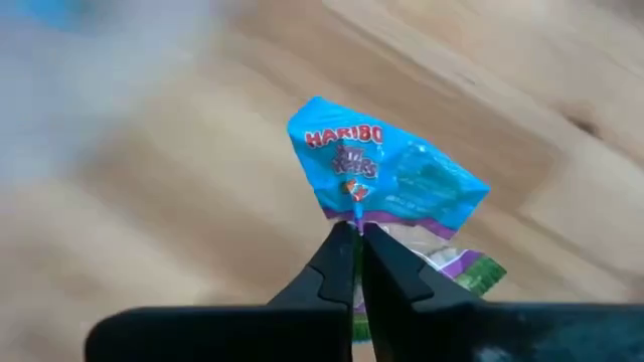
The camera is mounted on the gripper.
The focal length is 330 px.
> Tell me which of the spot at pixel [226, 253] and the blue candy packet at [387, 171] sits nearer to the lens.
The blue candy packet at [387, 171].
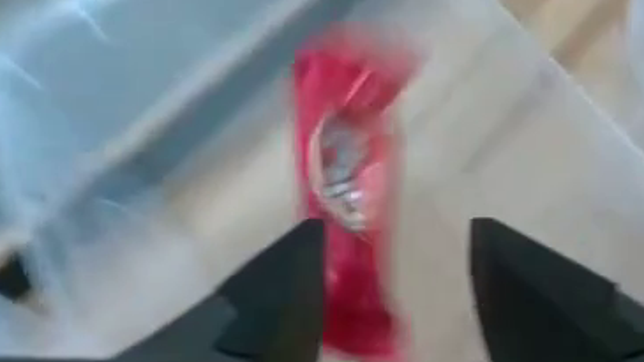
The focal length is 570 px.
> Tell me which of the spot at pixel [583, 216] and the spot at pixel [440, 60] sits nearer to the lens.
The spot at pixel [583, 216].
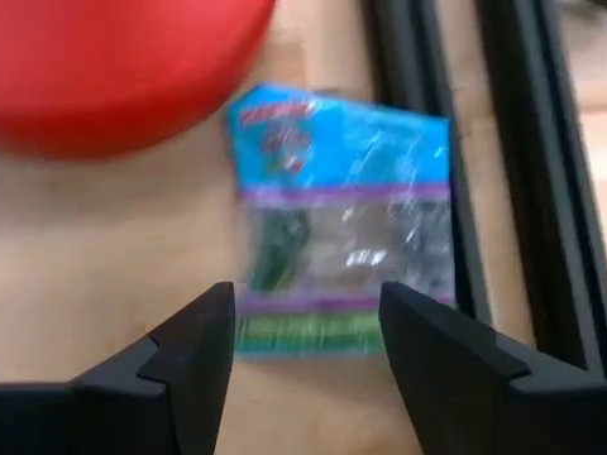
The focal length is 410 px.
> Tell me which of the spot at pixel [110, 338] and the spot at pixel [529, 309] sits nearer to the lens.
The spot at pixel [110, 338].
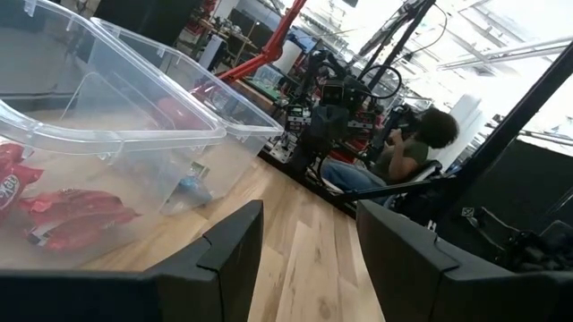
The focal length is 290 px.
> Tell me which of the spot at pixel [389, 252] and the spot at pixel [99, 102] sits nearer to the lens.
The spot at pixel [389, 252].
